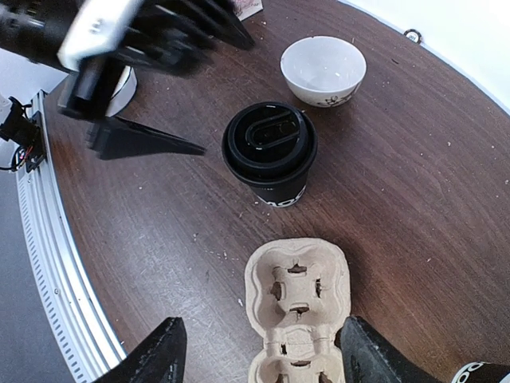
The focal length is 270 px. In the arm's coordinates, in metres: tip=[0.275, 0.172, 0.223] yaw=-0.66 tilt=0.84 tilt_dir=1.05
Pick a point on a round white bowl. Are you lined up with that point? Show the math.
Round white bowl: at (323, 67)
Going straight down, the gripper lands at: (291, 313)
Gap right in the image ≈ 0.072 m
Gap up in the image ≈ 0.334 m
Image right, in the arm's axes = (cos(yaw), sin(yaw)) = (cos(-0.66), sin(-0.66)) = (0.790, -0.613)
Image up, in the arm's axes = (-sin(yaw), cos(yaw)) = (0.613, 0.790)
Move = gap right × image right + gap up × image up = 0.072 × (0.790, -0.613) + 0.334 × (0.613, 0.790) = (0.262, 0.220) m
Target = tip + move = (0.275, 0.172) + (0.262, 0.220) = (0.537, 0.392) m
Length of the move = √(0.262² + 0.220²) = 0.342 m
Lined up (within 0.02 m)? 0.342 ≥ 0.02, so no
